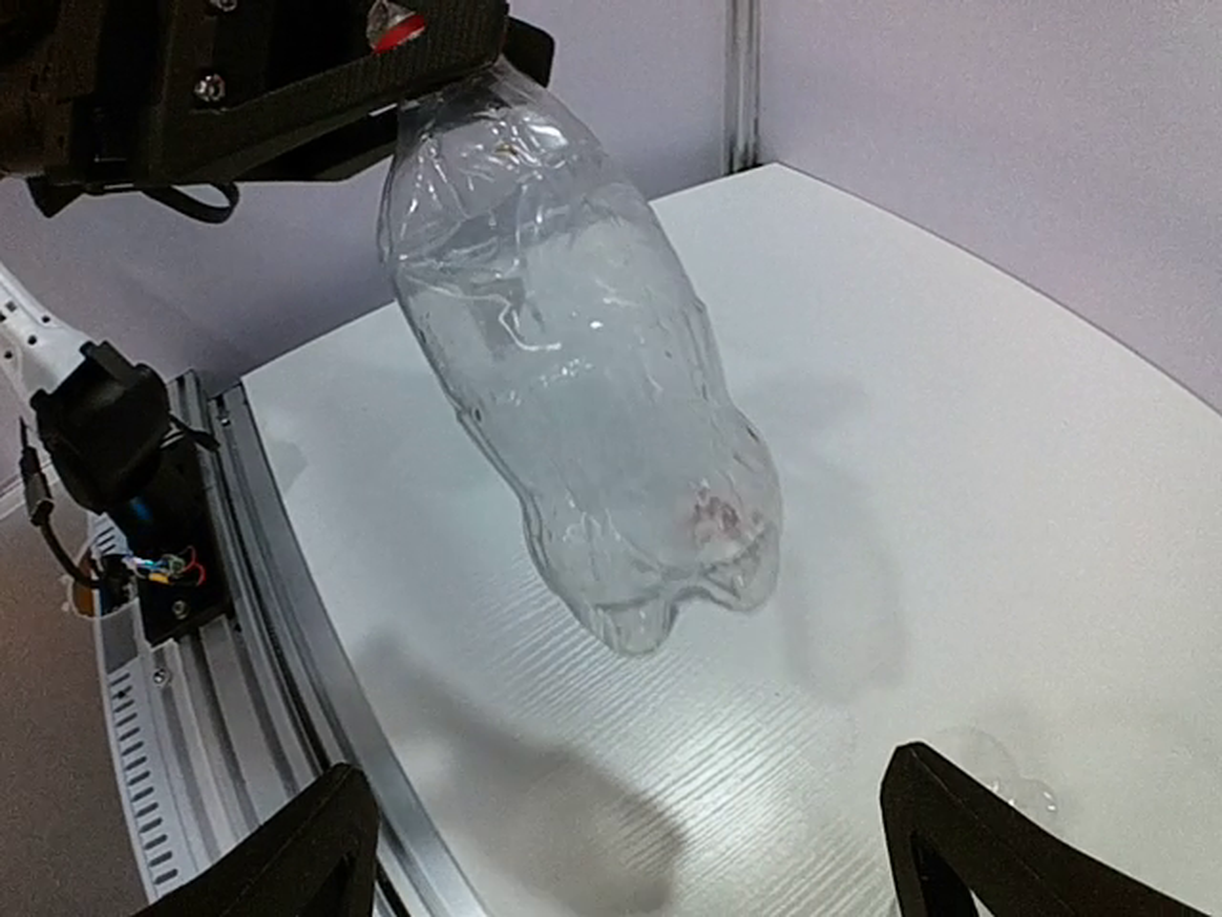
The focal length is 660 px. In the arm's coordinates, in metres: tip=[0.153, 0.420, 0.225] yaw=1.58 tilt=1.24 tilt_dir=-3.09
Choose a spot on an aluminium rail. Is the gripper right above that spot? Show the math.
Aluminium rail: at (210, 669)
Going straight down, the gripper lands at: (662, 910)
Gap right in the picture ≈ -0.277 m
Gap up in the picture ≈ 0.127 m
Picture right, in the arm's axes = (cos(yaw), sin(yaw)) = (cos(1.58), sin(1.58)) = (-0.009, 1.000)
Picture up, in the arm's axes = (-sin(yaw), cos(yaw)) = (-1.000, -0.009)
Move = gap right × picture right + gap up × picture up = -0.277 × (-0.009, 1.000) + 0.127 × (-1.000, -0.009) = (-0.125, -0.278) m
Goal = tip + move = (0.153, 0.420) + (-0.125, -0.278) = (0.028, 0.142) m
Length of the move = √((-0.125)² + (-0.278)²) = 0.305 m
Lined up (within 0.02 m)? 0.305 ≥ 0.02, so no
